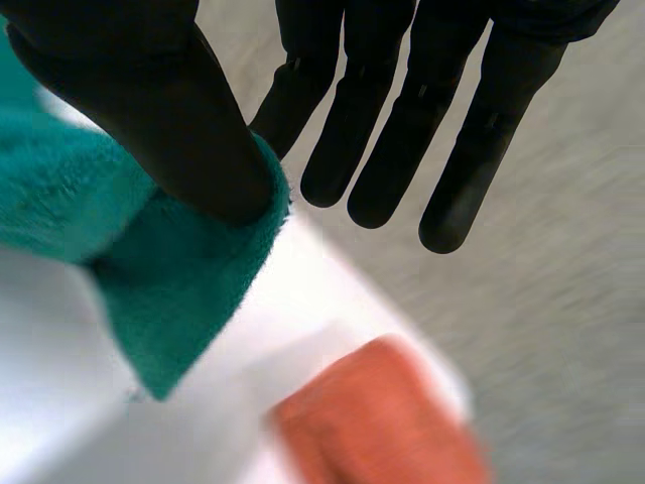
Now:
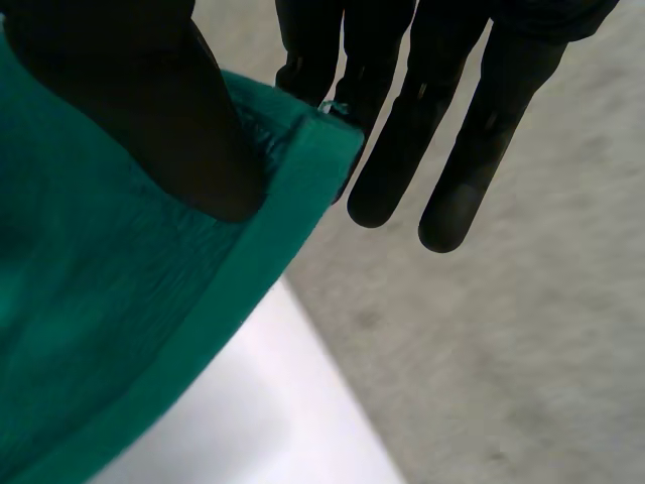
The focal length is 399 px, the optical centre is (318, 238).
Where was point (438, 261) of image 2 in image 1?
hidden
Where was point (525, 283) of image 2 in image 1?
hidden
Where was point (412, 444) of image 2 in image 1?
[369, 238]
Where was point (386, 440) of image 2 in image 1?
[352, 240]
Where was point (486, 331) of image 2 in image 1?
hidden
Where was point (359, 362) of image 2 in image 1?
hidden
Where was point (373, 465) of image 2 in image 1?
[343, 255]
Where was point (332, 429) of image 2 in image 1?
[309, 238]
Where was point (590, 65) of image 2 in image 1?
out of view
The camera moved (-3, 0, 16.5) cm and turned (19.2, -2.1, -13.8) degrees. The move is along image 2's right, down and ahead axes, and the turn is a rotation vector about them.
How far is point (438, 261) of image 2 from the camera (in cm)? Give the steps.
Match in image 1: hidden, so can't triangulate
Depth by eye ≈ 48.2 cm
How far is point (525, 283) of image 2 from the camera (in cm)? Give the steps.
Match in image 1: hidden, so can't triangulate
Depth by eye ≈ 44.0 cm
